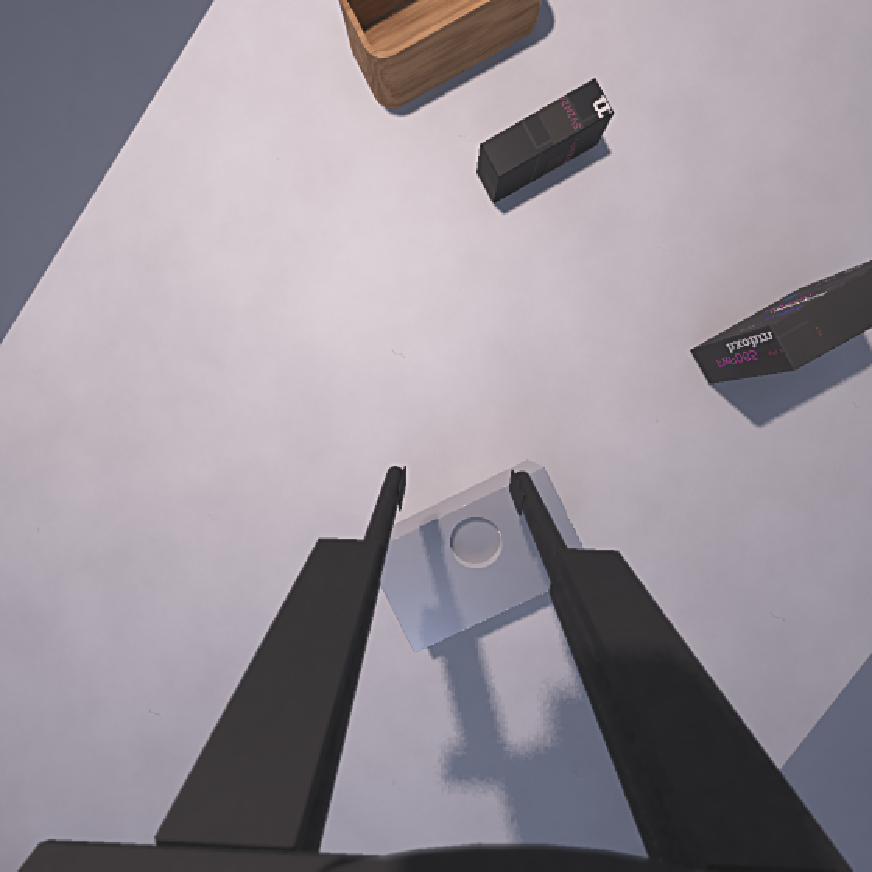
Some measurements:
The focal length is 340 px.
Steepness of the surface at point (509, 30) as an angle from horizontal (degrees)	90
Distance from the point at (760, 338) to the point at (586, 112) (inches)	6.6
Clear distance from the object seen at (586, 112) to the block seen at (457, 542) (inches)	7.0
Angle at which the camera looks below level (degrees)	88
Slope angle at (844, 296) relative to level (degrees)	1
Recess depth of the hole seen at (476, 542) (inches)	0.3
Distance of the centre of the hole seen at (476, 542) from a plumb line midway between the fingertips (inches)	1.8
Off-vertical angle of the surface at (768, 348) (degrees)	0
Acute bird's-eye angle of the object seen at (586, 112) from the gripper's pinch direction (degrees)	31
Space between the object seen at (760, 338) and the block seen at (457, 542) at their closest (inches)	5.2
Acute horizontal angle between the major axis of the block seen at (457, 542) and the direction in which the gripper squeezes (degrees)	29
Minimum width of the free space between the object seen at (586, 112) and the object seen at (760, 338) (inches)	6.0
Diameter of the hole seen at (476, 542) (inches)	1.2
